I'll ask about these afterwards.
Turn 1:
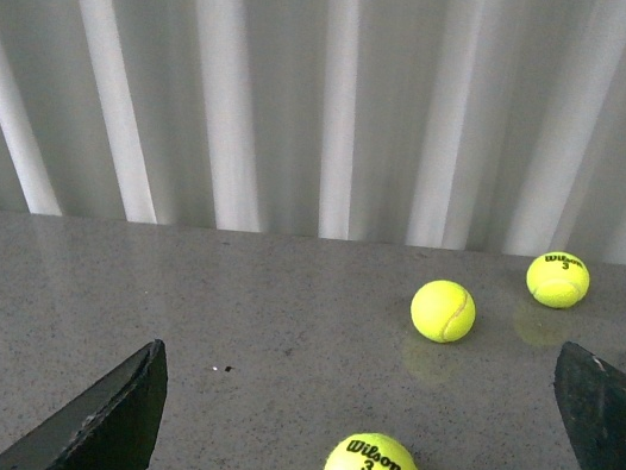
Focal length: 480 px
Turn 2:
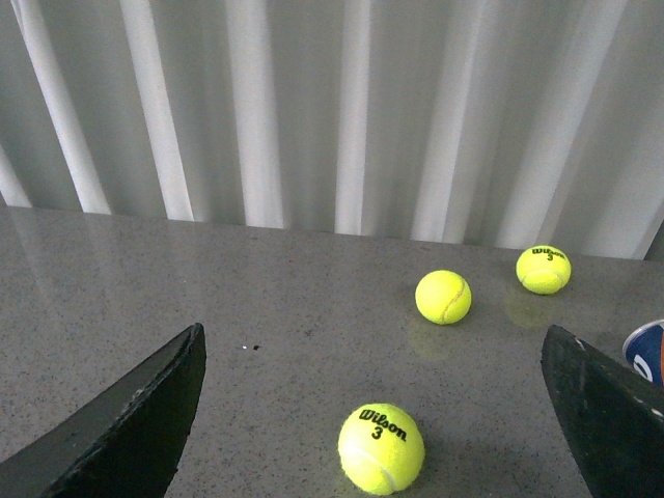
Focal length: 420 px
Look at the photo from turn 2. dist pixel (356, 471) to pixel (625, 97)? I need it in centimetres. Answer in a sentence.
Between pixel (356, 471) and pixel (625, 97), the distance is 58.8 centimeters.

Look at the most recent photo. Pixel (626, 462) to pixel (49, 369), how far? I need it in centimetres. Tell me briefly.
Straight-line distance, pixel (626, 462) to pixel (49, 369): 50.3 centimeters.

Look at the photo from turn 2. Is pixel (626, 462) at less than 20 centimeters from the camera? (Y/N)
Y.

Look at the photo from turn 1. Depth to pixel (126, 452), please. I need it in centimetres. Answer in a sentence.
The distance between the lens and pixel (126, 452) is 8.0 centimeters.

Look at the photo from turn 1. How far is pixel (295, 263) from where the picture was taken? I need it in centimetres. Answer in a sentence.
The distance from the camera to pixel (295, 263) comes out to 64.4 centimeters.

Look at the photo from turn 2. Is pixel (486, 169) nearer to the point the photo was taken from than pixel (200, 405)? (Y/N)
N.

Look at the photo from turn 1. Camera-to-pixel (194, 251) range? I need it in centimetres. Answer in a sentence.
The distance between the lens and pixel (194, 251) is 66.2 centimeters.

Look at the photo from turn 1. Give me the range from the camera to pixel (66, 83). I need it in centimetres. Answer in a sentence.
Looking through the camera, pixel (66, 83) is about 65.3 centimeters away.

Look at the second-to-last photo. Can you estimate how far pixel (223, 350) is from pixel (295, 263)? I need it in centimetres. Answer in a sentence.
Pixel (295, 263) and pixel (223, 350) are 19.2 centimeters apart.

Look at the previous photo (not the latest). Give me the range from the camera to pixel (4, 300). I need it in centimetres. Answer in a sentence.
The camera is separated from pixel (4, 300) by 54.4 centimeters.

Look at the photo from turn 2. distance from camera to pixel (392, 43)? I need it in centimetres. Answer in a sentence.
The camera depth at pixel (392, 43) is 54.0 centimeters.

